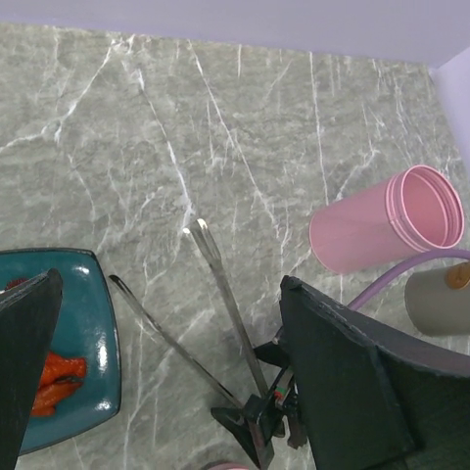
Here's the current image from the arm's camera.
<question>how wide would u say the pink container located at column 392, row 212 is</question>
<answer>~9cm</answer>
